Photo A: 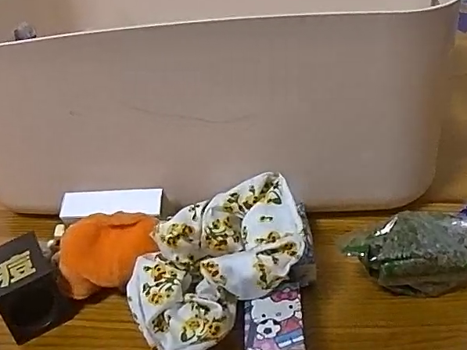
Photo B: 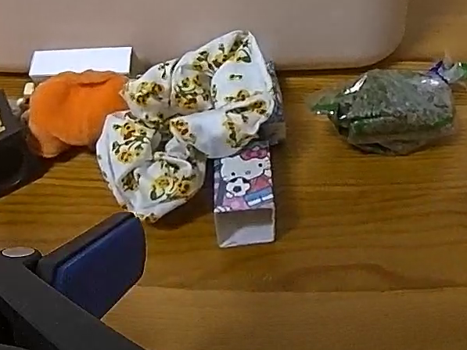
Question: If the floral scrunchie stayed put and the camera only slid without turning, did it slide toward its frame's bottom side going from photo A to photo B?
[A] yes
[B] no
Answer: [A]

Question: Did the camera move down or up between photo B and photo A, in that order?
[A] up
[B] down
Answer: [A]

